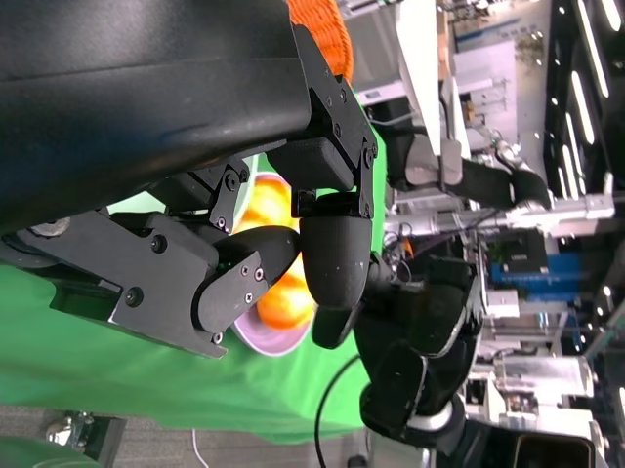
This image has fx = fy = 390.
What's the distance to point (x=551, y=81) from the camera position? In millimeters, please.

About 5229 mm.

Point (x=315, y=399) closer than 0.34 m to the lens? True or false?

False.

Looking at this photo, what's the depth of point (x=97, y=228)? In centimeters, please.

About 7.2 cm.

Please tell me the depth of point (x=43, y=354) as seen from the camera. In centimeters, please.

About 22.8 cm.

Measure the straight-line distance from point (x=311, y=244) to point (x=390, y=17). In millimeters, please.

About 1103 mm.

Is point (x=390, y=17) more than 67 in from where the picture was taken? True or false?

False.

